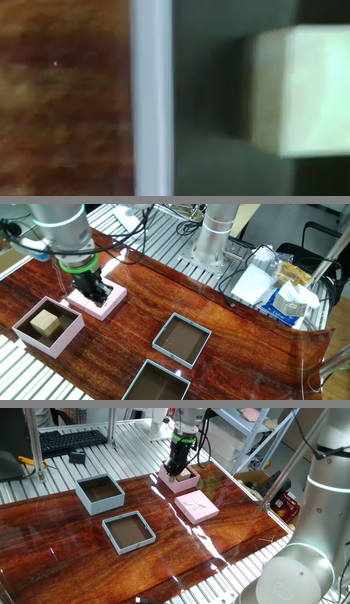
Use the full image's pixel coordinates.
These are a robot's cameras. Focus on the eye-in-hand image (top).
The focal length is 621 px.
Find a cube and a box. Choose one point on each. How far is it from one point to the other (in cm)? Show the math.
Cube: pixel (332, 90), depth ≈ 29.9 cm
Box: pixel (151, 94), depth ≈ 29.9 cm
Difference in the image plane ≈ 8.7 cm
Depth difference = 29.9 - 29.9 = 0.0 cm
Distance = √(difference in the image plane² + depth difference²) = √(8.7² + 0.0²) = 8.7 cm
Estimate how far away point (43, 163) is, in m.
0.349
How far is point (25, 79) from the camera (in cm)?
34.1
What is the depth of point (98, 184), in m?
0.355
